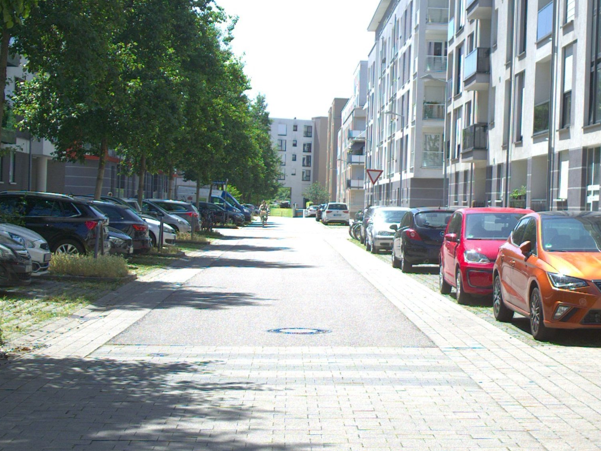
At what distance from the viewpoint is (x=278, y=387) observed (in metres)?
11.4

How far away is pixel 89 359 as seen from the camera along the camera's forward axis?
13.2 metres

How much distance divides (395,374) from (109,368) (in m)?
2.62

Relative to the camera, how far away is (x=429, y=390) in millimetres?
11361

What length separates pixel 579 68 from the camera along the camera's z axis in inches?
1460

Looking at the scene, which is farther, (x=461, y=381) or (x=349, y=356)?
(x=349, y=356)

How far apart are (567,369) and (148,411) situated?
4.63 metres

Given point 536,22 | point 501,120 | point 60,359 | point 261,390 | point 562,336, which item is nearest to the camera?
point 261,390

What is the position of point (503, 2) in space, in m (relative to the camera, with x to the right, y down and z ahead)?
(7.57, -8.21, 50.58)

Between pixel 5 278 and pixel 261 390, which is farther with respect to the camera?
pixel 5 278

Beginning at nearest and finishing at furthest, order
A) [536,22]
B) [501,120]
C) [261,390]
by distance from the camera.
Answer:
[261,390] < [536,22] < [501,120]

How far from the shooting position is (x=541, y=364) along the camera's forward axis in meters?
13.2

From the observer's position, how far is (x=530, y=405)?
10.5 metres

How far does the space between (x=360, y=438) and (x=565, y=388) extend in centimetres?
313

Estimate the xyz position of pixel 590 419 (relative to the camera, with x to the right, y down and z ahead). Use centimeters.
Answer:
(211, 140, 990)

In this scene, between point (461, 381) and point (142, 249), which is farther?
point (142, 249)

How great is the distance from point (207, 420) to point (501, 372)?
12.7 ft

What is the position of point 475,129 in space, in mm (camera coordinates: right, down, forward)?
(7478, -4057, 58015)

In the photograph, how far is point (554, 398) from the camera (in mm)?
10898

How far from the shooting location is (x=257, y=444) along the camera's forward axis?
344 inches

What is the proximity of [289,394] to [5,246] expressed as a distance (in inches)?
390

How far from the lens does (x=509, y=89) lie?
160 ft

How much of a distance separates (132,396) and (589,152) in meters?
26.1
